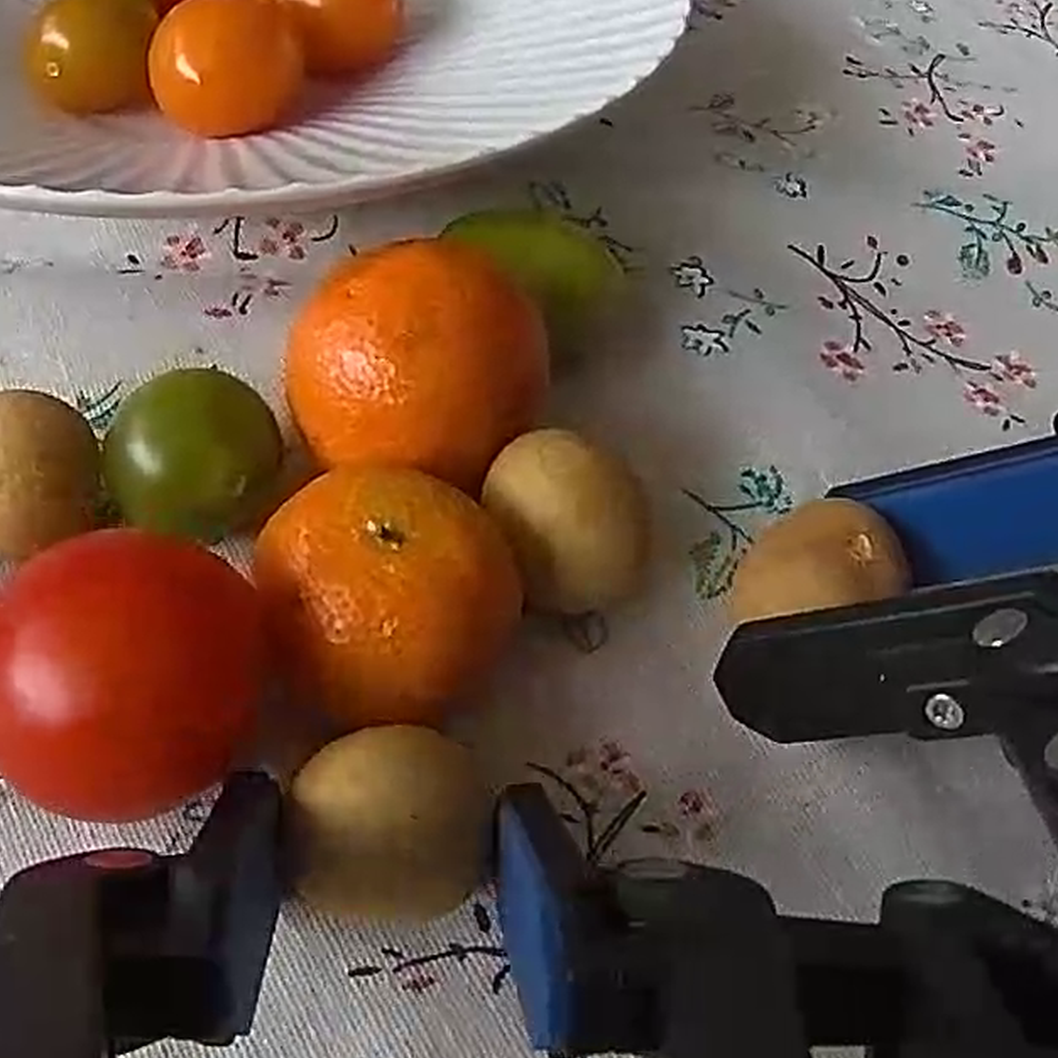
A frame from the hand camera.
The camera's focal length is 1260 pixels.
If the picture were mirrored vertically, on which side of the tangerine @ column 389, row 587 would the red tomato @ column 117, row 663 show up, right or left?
left

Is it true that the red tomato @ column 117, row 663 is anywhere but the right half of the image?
yes

